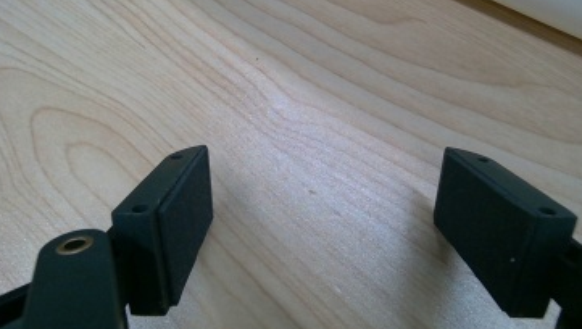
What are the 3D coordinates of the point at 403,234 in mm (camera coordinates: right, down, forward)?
(33, 20, 101)

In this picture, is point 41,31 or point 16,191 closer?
point 16,191

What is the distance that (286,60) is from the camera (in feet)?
0.436

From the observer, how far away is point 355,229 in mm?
102

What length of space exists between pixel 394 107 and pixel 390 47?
0.029m

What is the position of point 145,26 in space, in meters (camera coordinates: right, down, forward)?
(-0.059, -0.056, 0.142)

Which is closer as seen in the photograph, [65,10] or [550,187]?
[550,187]

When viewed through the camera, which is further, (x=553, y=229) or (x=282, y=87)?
(x=282, y=87)

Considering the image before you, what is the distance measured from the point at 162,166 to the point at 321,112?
0.061m

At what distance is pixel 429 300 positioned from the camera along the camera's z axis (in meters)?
0.093

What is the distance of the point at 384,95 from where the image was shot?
125 mm

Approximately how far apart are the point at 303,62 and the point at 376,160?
0.048m

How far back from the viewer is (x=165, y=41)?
0.454ft

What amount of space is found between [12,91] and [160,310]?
0.112m

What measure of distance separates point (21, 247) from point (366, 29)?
139mm

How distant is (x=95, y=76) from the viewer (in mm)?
130

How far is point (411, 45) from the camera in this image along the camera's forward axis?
0.136 metres

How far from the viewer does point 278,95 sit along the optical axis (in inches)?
4.93

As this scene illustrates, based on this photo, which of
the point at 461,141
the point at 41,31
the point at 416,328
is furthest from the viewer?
the point at 41,31

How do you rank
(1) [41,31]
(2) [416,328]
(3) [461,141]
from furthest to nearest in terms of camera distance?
(1) [41,31] > (3) [461,141] > (2) [416,328]

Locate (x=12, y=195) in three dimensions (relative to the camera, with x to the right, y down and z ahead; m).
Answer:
(-0.085, 0.010, 0.108)

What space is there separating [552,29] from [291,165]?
12.3 cm

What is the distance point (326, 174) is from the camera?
0.110 meters
